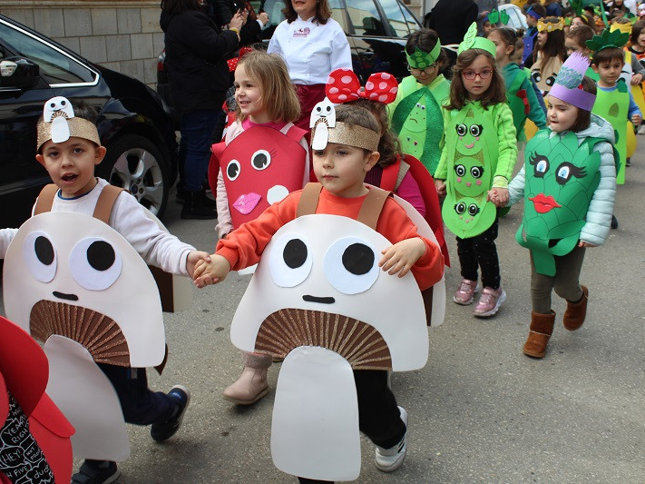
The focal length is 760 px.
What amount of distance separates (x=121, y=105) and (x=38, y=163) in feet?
3.15

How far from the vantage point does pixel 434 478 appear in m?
2.97

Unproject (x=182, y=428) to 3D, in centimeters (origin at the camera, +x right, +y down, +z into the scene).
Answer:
(-61, 81, 329)

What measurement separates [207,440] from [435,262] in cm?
137

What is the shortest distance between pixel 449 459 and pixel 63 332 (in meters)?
1.60

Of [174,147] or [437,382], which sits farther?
[174,147]

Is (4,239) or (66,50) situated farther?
(66,50)

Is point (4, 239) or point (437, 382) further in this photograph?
point (437, 382)

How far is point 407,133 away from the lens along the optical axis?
450cm

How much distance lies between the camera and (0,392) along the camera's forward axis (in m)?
1.98

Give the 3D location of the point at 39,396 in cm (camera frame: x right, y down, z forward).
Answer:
(-80, 44, 214)

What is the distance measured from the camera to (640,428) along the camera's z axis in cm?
337

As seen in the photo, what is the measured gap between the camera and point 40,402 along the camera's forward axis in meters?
2.34

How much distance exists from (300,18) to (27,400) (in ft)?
11.4

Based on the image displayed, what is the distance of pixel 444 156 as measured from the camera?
14.8 ft

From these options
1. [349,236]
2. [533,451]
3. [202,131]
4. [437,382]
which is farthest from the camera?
[202,131]

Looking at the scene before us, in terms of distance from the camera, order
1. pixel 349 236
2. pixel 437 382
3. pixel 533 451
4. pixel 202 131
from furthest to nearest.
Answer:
1. pixel 202 131
2. pixel 437 382
3. pixel 533 451
4. pixel 349 236

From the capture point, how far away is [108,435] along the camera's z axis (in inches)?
103

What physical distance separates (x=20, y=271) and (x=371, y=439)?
1384mm

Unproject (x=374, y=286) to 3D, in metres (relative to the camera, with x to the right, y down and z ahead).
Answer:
(0.16, 0.14, 2.33)

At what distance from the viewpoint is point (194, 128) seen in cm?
624

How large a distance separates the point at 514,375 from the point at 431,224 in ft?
3.26

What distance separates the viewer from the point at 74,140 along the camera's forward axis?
8.49 feet
